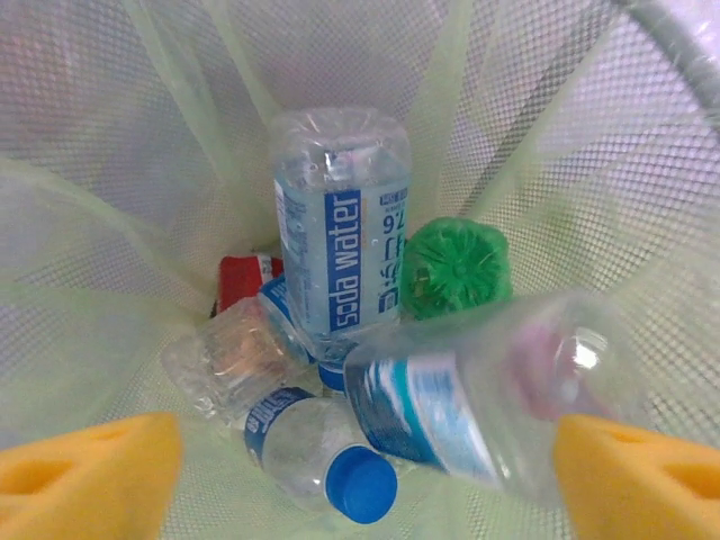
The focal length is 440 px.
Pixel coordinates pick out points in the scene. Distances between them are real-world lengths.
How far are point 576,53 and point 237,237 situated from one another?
0.258m

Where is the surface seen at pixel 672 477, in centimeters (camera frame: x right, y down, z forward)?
(4.7, 3.1, 6.6)

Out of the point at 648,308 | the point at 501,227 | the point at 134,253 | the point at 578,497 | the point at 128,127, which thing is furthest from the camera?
the point at 501,227

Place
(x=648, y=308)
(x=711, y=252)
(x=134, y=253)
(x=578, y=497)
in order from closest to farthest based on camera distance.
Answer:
1. (x=578, y=497)
2. (x=711, y=252)
3. (x=648, y=308)
4. (x=134, y=253)

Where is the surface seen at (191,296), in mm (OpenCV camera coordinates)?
(-122, 20, 321)

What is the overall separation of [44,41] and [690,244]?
230 millimetres

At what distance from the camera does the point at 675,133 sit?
13.9 centimetres

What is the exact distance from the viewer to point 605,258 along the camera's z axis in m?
0.178

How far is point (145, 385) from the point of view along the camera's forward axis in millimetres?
244

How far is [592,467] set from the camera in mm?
76

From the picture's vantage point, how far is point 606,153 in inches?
6.54

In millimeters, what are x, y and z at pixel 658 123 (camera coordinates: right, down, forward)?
(98, -48, 144)

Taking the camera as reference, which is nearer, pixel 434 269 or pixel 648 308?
pixel 648 308

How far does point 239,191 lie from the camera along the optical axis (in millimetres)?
294

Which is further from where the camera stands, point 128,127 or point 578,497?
point 128,127

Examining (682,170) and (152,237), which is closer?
(682,170)

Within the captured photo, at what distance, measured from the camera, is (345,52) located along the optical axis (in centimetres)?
21.7

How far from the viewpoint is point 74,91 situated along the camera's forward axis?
0.573 feet

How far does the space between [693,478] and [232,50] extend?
223 millimetres

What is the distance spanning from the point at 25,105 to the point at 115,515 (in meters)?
0.154

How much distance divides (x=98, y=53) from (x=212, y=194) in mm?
112

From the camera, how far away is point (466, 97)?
0.704 ft
